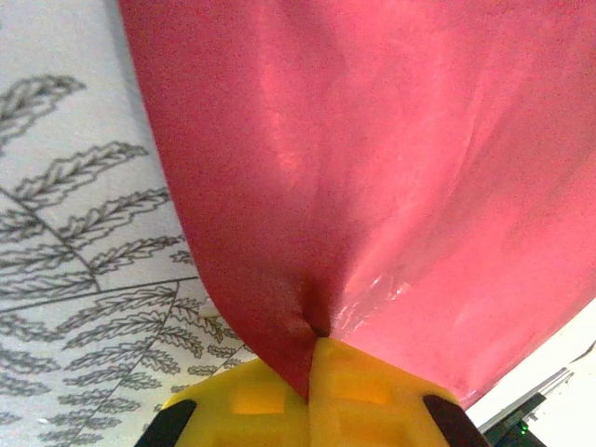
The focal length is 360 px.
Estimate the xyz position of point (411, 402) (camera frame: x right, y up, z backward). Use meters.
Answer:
(0.019, -0.030, -0.061)

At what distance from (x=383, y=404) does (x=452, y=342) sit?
0.251 ft

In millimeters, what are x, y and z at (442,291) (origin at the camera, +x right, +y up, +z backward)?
(42, -20, -108)

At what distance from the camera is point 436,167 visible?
0.077 metres

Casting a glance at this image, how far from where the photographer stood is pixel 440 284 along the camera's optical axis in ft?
0.345

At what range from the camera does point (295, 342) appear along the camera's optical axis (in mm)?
77

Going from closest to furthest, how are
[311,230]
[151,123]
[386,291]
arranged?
[151,123]
[311,230]
[386,291]

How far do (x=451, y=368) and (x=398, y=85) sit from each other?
12.5 centimetres

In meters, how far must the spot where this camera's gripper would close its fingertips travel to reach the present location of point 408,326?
0.034

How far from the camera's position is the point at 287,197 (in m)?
0.060

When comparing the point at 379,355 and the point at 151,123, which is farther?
the point at 379,355

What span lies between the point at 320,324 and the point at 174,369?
0.032 meters

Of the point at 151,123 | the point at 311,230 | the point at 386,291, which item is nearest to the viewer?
the point at 151,123

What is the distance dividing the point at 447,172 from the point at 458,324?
6.9 cm

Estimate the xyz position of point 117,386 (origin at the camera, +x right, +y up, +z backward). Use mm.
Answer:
(-32, -29, -63)

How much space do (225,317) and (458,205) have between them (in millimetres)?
62

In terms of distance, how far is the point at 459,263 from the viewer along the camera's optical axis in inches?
4.12

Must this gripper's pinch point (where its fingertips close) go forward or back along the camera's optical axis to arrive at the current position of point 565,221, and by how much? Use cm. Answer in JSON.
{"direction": "forward", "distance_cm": 3.2}

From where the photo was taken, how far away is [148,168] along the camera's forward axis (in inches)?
1.84

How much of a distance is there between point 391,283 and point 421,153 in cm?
3.4

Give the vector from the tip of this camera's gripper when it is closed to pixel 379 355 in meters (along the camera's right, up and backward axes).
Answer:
(0.022, -0.005, -0.014)

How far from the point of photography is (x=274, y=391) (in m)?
0.071

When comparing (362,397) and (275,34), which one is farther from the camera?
(362,397)

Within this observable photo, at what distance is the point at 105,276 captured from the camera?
51 mm

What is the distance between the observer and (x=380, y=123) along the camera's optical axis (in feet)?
0.208

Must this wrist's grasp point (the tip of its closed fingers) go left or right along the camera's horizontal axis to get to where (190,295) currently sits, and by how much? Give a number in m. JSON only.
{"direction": "left", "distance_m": 0.021}
